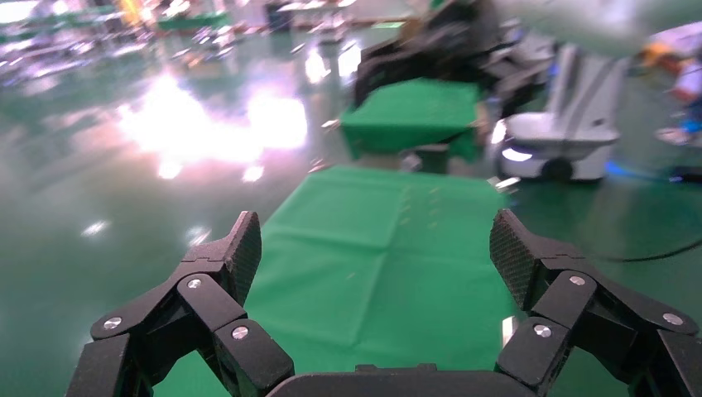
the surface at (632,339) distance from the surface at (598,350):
0.010 m
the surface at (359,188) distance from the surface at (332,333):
0.433 m
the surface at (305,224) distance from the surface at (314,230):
0.026 m
